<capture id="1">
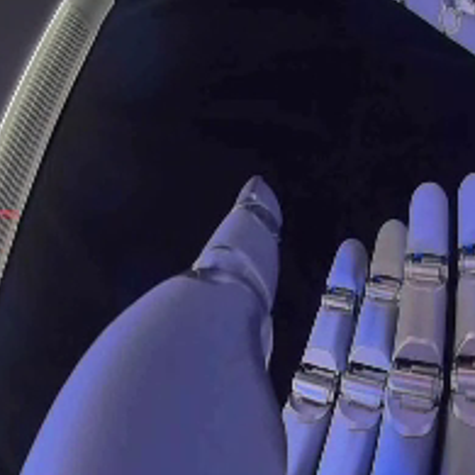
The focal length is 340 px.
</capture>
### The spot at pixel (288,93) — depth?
approximately 843mm

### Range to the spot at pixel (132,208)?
approximately 925mm

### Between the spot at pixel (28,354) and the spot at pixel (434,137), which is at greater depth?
the spot at pixel (28,354)

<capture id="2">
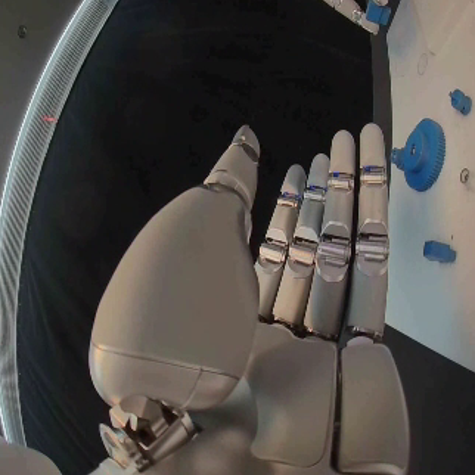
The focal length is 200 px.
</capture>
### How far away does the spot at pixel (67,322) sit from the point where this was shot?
approximately 791mm

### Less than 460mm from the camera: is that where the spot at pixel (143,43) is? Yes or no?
no

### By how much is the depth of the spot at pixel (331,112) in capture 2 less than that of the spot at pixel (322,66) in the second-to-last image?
218mm

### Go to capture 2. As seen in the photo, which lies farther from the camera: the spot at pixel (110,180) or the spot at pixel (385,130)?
the spot at pixel (110,180)

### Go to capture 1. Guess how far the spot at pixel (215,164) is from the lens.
approximately 860mm

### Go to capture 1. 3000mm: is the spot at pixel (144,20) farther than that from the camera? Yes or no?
no

